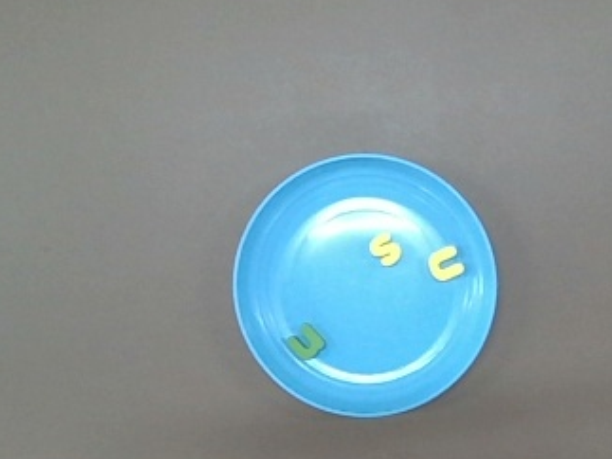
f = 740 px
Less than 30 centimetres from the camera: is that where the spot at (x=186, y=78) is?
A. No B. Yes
A

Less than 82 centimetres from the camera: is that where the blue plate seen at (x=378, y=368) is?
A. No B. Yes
B

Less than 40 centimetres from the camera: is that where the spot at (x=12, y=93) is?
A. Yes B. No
B

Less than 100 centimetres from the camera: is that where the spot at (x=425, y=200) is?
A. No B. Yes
B

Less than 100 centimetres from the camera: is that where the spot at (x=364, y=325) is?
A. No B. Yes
B

